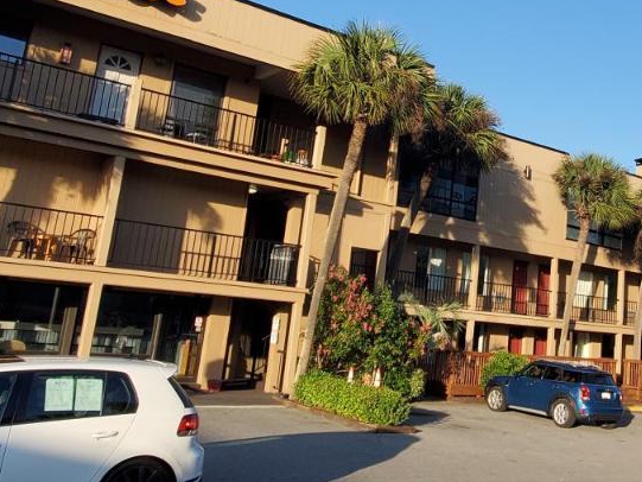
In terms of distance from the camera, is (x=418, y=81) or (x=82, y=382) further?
(x=418, y=81)

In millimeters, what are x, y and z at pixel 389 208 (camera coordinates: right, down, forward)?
(2130, -1003, 23092)

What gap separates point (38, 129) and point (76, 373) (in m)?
10.5

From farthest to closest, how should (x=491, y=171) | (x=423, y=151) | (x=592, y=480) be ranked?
(x=491, y=171) > (x=423, y=151) > (x=592, y=480)

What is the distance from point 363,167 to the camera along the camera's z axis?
2385cm

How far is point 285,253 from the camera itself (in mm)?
20719

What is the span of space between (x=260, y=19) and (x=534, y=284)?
55.1 feet

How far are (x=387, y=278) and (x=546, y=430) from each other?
24.6ft

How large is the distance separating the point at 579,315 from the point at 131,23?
835 inches

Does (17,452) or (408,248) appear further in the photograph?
(408,248)

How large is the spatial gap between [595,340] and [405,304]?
608 inches

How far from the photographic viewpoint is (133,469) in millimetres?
8352

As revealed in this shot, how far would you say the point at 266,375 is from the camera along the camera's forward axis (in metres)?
21.6

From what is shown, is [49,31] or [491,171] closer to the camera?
[49,31]

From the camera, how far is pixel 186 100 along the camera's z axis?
19289 millimetres

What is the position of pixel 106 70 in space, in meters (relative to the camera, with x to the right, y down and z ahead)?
(-5.10, -4.21, 19.67)

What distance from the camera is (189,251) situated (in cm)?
2038

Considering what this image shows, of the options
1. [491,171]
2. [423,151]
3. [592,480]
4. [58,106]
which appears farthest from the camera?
[491,171]

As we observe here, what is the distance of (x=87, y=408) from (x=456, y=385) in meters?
18.2

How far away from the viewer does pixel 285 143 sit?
20.8 metres

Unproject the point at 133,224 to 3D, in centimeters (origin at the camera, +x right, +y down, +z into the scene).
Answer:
(-442, -47, 1997)

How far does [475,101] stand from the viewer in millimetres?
22807

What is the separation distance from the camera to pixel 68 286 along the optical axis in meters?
19.3
